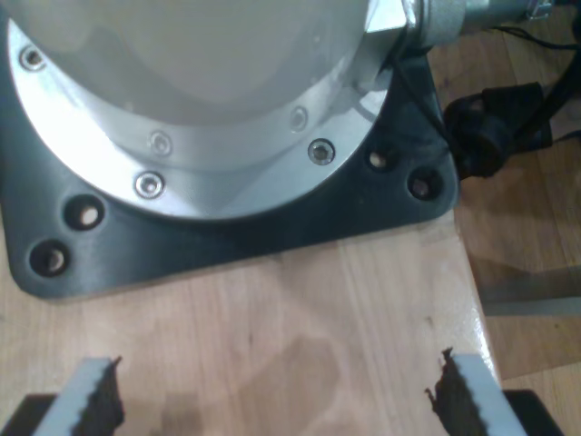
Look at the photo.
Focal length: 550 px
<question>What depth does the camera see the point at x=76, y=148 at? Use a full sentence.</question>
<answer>The depth of the point at x=76, y=148 is 16.5 centimeters.</answer>
